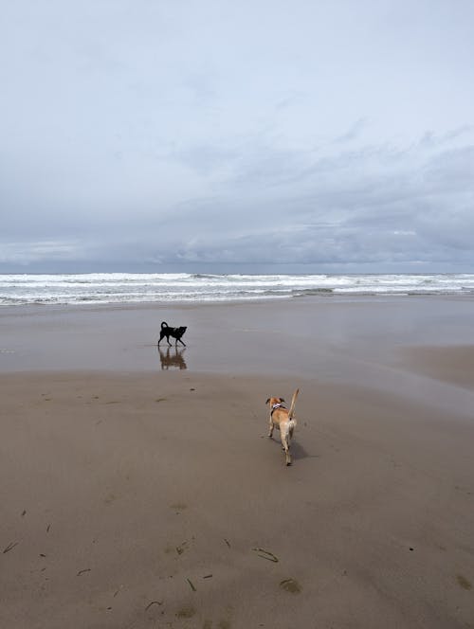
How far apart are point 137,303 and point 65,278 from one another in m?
36.5

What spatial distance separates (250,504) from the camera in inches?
127

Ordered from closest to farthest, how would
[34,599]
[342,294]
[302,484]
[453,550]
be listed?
[34,599] < [453,550] < [302,484] < [342,294]

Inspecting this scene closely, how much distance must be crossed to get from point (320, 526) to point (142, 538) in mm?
1398

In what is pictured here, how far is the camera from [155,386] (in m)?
6.56

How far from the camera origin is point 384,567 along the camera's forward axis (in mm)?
2537

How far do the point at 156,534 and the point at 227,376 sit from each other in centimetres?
455

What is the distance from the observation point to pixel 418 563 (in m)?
2.59

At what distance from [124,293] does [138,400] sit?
25.8m

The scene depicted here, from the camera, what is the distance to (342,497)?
332 cm

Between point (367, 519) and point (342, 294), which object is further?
point (342, 294)

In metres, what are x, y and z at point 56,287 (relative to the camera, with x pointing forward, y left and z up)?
(35.94, 17.64, 2.64)

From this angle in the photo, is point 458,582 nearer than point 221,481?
Yes

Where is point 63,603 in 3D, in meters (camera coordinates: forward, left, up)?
(2.24, 1.06, -1.76)

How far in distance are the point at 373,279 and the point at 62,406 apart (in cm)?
6375

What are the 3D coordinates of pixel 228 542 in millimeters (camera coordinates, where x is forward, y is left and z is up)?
(2762, 60, -1711)

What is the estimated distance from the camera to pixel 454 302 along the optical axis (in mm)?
24312

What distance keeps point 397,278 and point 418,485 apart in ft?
226

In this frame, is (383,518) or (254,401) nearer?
(383,518)

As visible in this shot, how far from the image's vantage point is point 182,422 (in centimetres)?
491

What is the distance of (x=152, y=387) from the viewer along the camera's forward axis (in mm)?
6508

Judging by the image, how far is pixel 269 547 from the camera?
8.89 feet

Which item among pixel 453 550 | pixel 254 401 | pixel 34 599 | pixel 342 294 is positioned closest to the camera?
pixel 34 599
